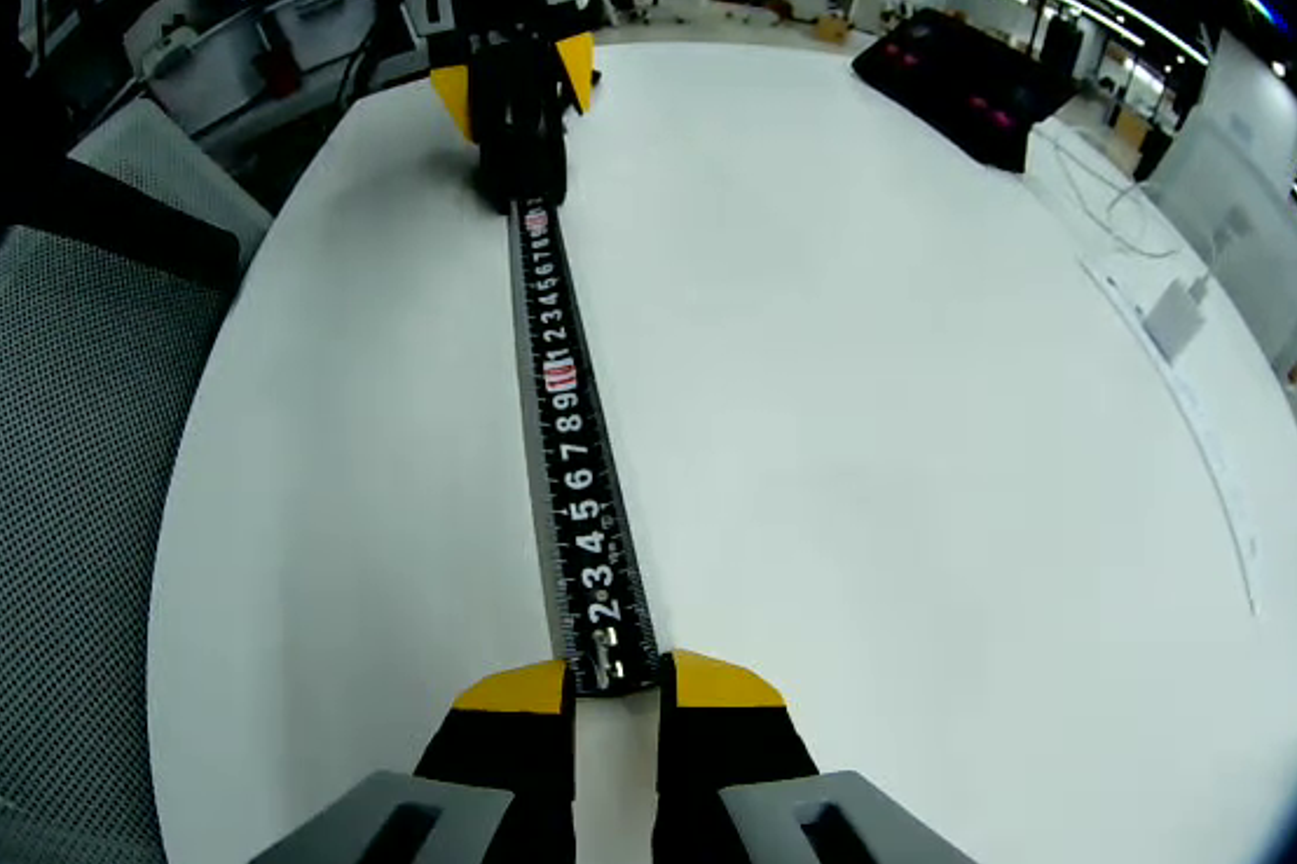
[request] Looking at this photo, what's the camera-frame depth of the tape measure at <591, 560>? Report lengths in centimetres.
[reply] Roughly 13.3cm
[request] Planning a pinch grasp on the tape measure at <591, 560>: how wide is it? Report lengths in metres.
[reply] Roughly 0.026m
